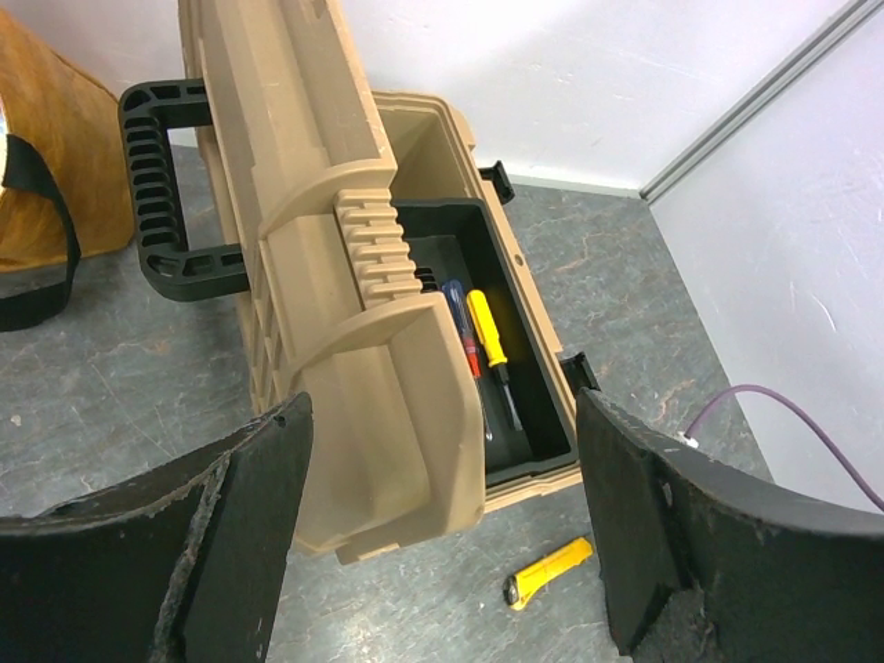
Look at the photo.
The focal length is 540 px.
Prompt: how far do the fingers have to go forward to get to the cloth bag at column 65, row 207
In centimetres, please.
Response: 23.0

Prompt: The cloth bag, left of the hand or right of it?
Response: left

